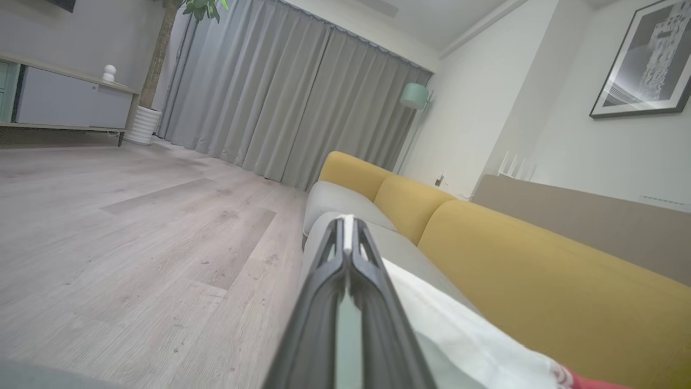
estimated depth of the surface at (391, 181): 2.44 m
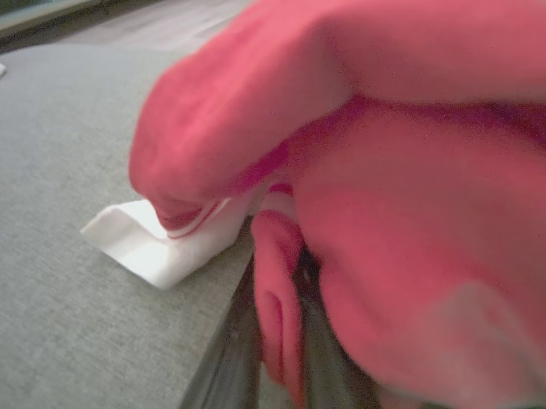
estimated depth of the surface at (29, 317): 0.11 m
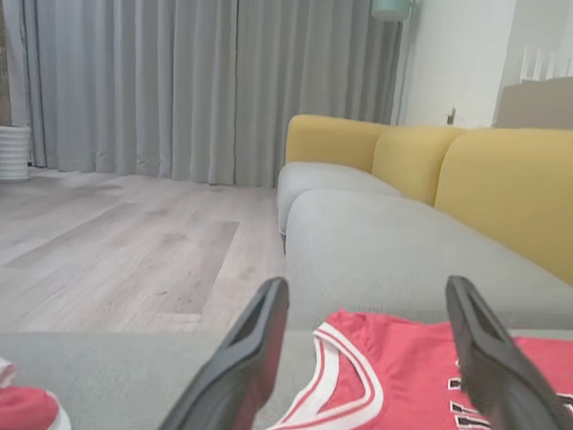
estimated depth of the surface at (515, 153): 1.11 m
